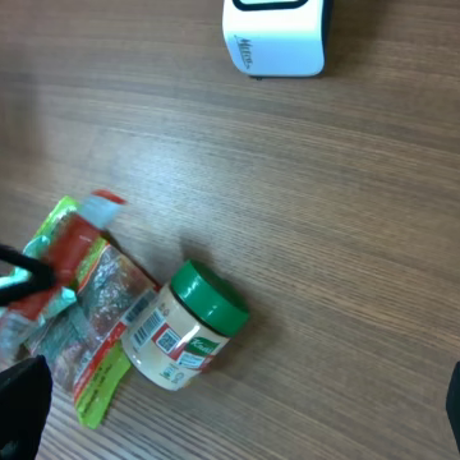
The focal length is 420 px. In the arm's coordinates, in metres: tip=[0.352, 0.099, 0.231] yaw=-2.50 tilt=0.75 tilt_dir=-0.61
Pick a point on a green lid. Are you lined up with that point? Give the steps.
Green lid: at (211, 299)
Spot straight below the gripper: (338, 357)
Offset right in the image ≈ -0.082 m
Offset up in the image ≈ 0.040 m
Image right, in the arm's axes = (cos(yaw), sin(yaw)) = (cos(-2.50), sin(-2.50)) = (-0.801, -0.598)
Image up, in the arm's axes = (-sin(yaw), cos(yaw)) = (0.598, -0.801)
Move = offset right × image right + offset up × image up = -0.082 × (-0.801, -0.598) + 0.040 × (0.598, -0.801) = (0.090, 0.017) m
New position = tip + move = (0.352, 0.099) + (0.090, 0.017) = (0.442, 0.116) m
Distance to move = √(0.090² + 0.017²) = 0.092 m
Lined up (within 0.02 m)? 0.092 ≥ 0.02, so no
